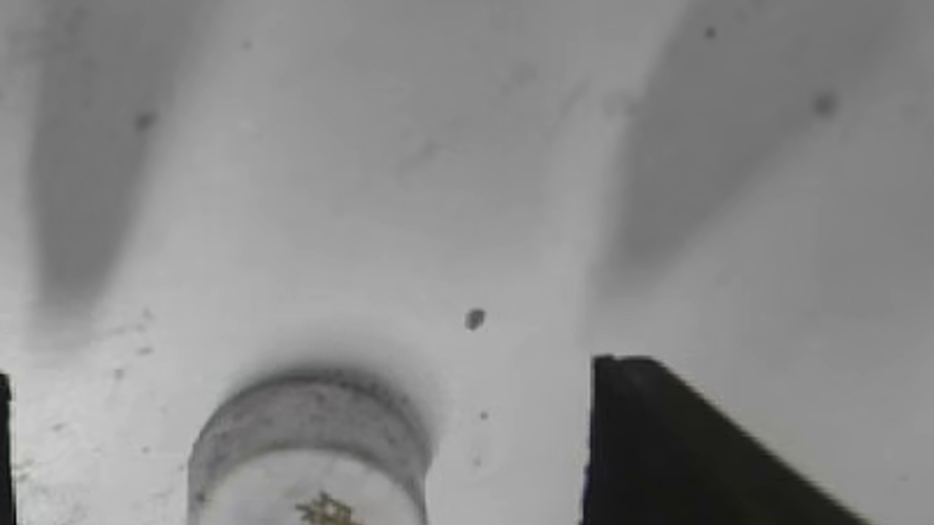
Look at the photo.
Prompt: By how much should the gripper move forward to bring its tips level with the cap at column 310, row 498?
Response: Moving straight along its axis, the tool tip reaches the level of the cap at column 310, row 498 after 0.7 centimetres.

